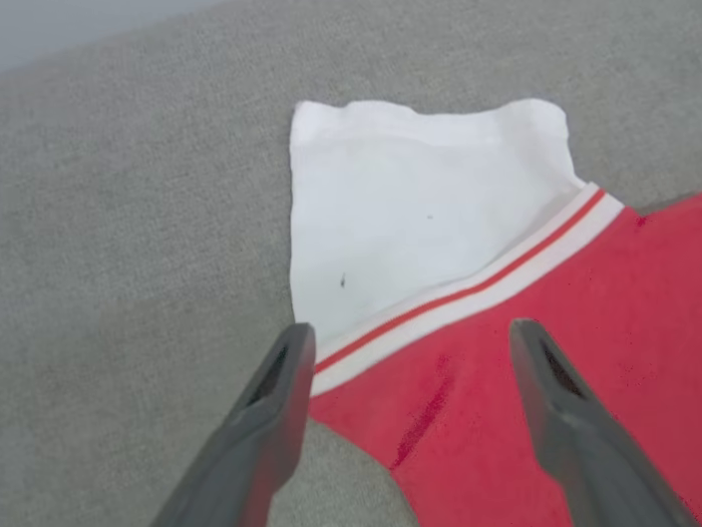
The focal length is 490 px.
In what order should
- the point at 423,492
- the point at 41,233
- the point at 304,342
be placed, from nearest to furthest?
1. the point at 304,342
2. the point at 423,492
3. the point at 41,233

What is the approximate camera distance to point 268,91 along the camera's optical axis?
0.282 metres

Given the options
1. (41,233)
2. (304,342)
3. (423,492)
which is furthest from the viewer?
(41,233)

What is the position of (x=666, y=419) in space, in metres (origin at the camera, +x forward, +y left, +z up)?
(0.202, -0.141, -0.071)

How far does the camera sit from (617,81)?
0.868 ft

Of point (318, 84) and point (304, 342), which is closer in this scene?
point (304, 342)

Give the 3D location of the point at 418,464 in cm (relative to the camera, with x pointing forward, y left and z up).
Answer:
(20.8, -2.9, -8.7)

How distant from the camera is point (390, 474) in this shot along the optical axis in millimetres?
209

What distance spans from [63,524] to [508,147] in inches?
10.60

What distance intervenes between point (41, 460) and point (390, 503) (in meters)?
0.155

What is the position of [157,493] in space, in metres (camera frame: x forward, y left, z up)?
(0.218, 0.082, -0.098)

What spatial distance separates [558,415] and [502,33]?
0.891ft

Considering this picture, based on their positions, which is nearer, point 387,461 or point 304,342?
point 304,342

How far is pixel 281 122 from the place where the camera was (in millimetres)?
273

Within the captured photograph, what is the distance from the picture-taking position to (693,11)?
282mm

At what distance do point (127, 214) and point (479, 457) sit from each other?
0.207 meters

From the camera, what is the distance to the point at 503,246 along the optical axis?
0.231 m

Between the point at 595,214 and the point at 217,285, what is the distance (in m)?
0.189

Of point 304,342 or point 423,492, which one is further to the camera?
point 423,492

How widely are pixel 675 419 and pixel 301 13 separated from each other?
0.301 meters

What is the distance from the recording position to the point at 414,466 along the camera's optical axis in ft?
0.684

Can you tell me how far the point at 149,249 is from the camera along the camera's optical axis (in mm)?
255

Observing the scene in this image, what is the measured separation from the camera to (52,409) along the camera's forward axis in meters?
0.236
